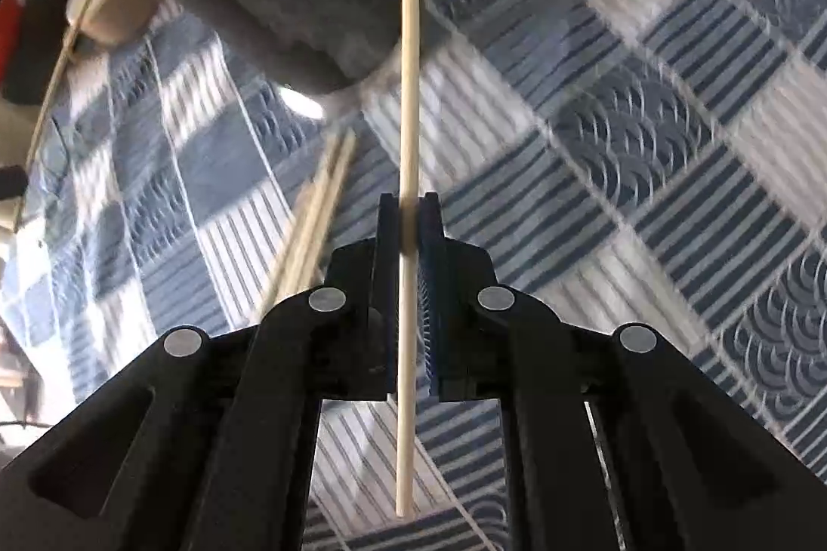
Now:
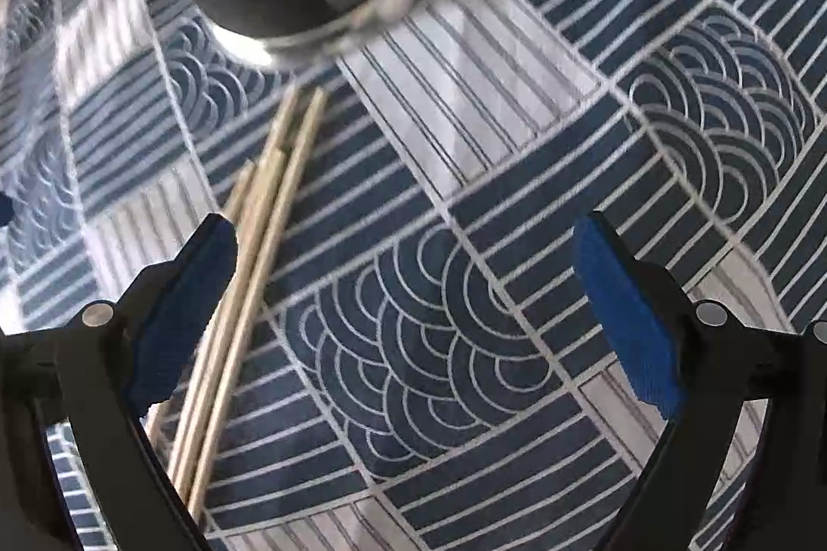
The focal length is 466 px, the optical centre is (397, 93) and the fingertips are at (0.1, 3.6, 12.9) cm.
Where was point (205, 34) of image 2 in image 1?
[274, 93]
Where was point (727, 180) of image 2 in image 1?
[623, 183]
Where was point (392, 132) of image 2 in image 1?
[396, 157]
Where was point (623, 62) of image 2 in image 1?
[550, 103]
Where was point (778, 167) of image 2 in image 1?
[666, 172]
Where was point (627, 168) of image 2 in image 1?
[547, 178]
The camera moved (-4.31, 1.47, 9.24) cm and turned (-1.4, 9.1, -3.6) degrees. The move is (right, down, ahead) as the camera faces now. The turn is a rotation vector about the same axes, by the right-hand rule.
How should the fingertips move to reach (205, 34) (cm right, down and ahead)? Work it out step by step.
Match in image 1: (274, 93)
Lens distortion: too large to triangulate
Estimated depth ~ 21.3 cm
Right of the camera ~ -9.4 cm
Down from the camera ~ -2.9 cm
From the fingertips = (right, down, depth) - fingertips = (-9.4, -2.9, 21.3) - (0.1, 3.6, 12.9) = (-9.5, -6.5, 8.4) cm
Would closing now pinch that exact spot? no
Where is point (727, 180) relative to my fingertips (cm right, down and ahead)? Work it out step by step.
Match in image 1: (623, 183)
Lens distortion: too large to triangulate
Estimated depth ~ 13.5 cm
Right of the camera ~ 11.9 cm
Down from the camera ~ 3.1 cm
From the fingertips = (right, down, depth) - fingertips = (11.9, 3.1, 13.5) - (0.1, 3.6, 12.9) = (11.8, -0.5, 0.6) cm
Would closing now pinch that exact spot? no
